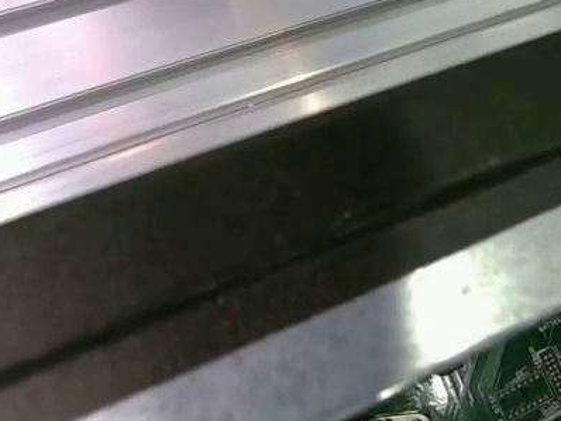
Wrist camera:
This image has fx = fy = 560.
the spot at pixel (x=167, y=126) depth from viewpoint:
0.207m
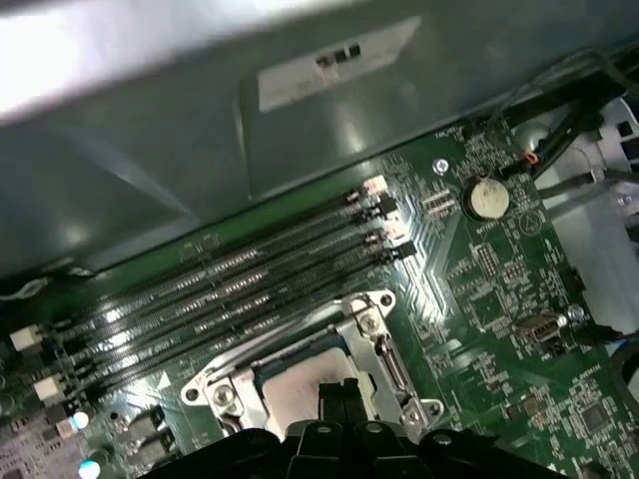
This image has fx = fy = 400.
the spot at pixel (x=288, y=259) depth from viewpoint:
0.176m
